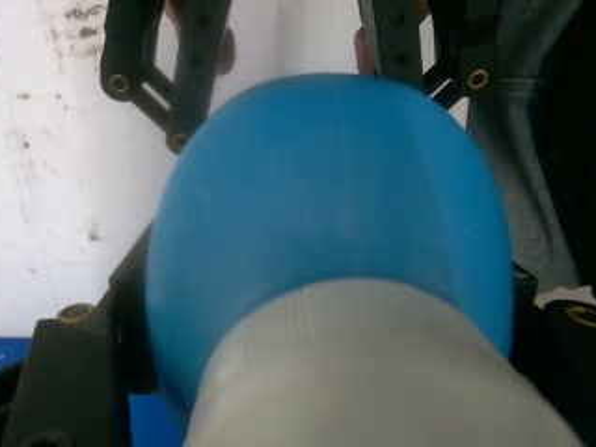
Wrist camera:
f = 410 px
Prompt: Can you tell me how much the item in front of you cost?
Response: No, the photo can't show its price.

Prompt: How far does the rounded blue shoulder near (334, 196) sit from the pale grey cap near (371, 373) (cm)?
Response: around 3.4 centimeters

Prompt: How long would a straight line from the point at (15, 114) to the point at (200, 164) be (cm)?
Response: around 24.5 centimeters

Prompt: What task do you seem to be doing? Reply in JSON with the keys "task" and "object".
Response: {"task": "gripping or handling an object", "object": "blue bottle with a pale cap"}

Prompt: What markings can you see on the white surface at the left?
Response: Small dark specks and smudges.

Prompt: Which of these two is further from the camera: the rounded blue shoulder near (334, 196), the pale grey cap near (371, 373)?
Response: the rounded blue shoulder

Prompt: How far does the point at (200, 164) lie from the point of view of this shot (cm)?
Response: around 8.1 centimeters

